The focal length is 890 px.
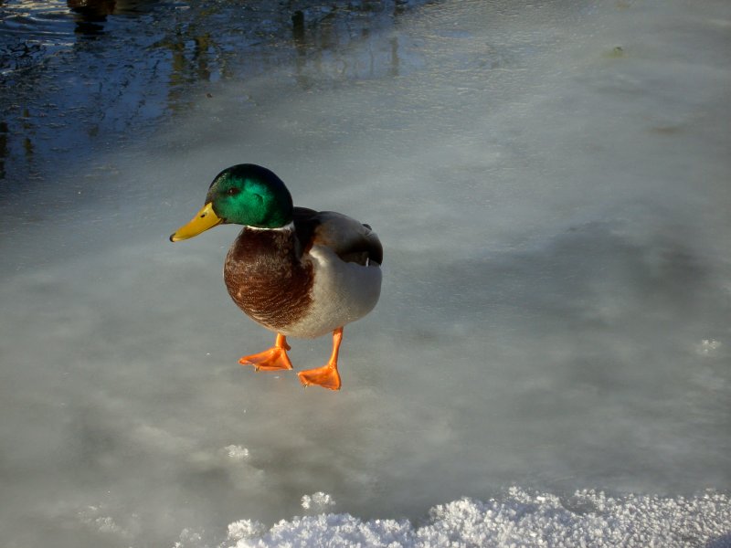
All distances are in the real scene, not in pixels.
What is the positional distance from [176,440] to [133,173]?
1.84 meters

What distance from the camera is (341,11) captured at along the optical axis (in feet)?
20.1

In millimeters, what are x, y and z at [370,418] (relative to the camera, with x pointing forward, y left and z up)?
(2828, -16, -458)

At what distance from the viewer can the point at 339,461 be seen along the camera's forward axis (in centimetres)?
264

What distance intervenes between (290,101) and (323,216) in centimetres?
216

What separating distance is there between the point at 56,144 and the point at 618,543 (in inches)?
130

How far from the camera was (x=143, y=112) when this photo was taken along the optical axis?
4738 millimetres

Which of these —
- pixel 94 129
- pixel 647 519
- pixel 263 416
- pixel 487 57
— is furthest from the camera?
pixel 487 57

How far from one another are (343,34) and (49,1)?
2.07m

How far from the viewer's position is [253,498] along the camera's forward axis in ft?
8.18

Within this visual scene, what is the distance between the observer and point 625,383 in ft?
9.71

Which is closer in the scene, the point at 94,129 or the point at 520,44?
the point at 94,129

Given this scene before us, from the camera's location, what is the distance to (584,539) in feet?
7.54

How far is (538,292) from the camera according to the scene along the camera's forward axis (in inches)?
134

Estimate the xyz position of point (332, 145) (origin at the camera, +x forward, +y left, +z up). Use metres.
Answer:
(4.46, 0.17, 0.64)

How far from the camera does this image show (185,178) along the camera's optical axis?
13.7ft

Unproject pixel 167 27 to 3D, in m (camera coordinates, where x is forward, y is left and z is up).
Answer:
(5.73, 1.27, 1.58)

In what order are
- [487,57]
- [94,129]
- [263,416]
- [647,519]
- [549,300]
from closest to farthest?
[647,519] < [263,416] < [549,300] < [94,129] < [487,57]

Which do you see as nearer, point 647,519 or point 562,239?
point 647,519

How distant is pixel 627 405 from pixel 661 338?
0.43 meters

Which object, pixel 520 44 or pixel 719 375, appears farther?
pixel 520 44

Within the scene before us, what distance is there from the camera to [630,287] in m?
3.46

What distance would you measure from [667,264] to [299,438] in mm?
1735
